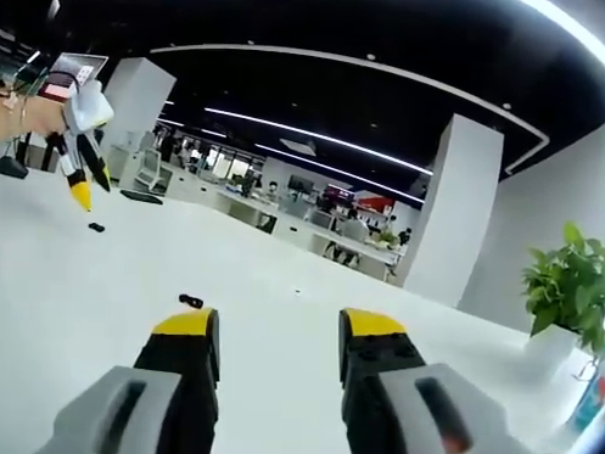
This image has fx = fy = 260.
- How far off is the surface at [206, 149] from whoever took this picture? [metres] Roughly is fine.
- Roughly 4.15 m
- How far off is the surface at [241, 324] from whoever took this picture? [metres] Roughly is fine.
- Roughly 0.30 m
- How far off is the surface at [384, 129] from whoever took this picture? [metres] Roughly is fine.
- Roughly 3.64 m
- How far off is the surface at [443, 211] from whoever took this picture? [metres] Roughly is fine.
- Roughly 2.34 m
